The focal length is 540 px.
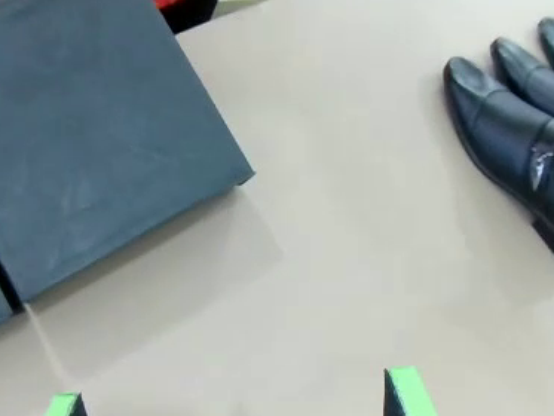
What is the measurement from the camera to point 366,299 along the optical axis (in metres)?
0.486

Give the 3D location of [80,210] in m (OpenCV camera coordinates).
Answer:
(-0.151, 0.001, 0.398)

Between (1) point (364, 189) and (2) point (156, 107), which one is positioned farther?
(1) point (364, 189)

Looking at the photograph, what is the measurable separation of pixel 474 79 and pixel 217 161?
0.325 m

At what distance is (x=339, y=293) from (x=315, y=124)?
17.8 cm

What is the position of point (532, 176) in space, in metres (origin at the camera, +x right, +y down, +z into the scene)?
(0.265, -0.036, 0.517)

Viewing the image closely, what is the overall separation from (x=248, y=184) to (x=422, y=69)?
0.267 m

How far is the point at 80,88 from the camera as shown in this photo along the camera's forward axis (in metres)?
0.415

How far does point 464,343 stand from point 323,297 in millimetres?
147

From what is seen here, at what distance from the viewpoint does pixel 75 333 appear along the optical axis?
42.6 centimetres

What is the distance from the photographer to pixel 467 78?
57.6cm

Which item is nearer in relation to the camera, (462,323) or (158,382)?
(158,382)

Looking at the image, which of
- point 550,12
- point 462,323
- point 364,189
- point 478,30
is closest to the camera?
point 462,323

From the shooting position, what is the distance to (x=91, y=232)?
0.397 meters

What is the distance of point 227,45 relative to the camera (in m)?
0.575

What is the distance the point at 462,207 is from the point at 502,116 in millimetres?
109

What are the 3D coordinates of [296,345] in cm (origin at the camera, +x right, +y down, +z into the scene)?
(1.8, 11.9, 45.7)

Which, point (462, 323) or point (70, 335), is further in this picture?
point (462, 323)

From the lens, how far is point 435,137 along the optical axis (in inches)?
22.62

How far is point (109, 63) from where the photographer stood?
0.427 m

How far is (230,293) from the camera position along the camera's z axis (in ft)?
1.526

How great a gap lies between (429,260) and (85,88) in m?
0.354

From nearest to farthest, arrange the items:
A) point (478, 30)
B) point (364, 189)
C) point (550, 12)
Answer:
1. point (364, 189)
2. point (478, 30)
3. point (550, 12)
